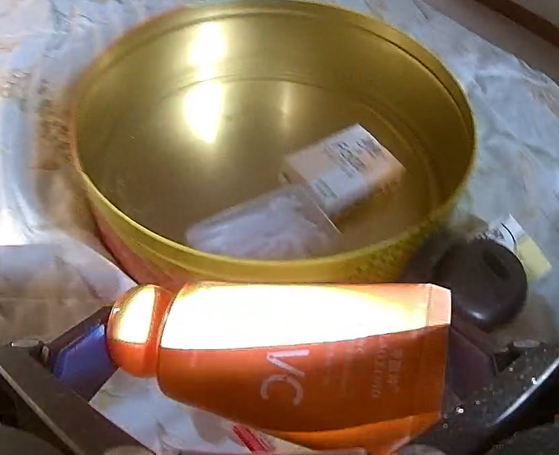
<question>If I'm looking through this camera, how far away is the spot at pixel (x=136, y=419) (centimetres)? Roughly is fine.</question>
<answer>25 centimetres</answer>
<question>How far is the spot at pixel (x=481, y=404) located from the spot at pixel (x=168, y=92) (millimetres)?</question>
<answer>379 millimetres</answer>
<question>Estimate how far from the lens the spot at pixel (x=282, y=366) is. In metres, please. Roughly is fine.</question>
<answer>0.12 metres</answer>
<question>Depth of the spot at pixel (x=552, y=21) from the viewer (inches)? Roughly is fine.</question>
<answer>71 inches</answer>
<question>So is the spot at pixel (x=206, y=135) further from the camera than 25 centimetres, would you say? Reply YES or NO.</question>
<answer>YES</answer>
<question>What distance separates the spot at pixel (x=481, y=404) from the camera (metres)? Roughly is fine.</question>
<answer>0.07 metres</answer>
